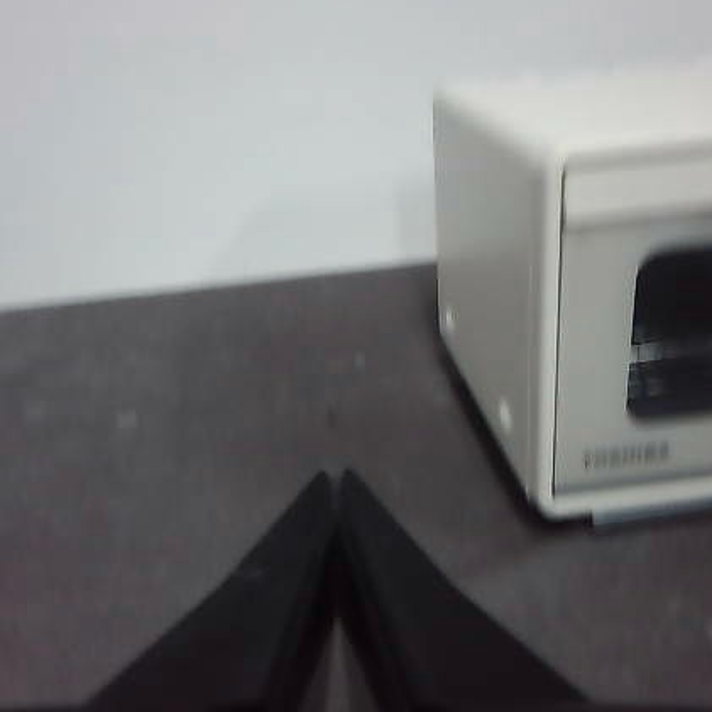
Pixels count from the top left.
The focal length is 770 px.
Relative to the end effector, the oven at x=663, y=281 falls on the right.
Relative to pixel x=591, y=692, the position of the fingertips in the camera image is higher.
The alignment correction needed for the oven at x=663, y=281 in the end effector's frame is 5.3 inches right and 1.3 inches down.
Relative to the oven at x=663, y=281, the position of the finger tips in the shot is lower.
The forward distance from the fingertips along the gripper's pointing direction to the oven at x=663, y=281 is 7.9 inches.
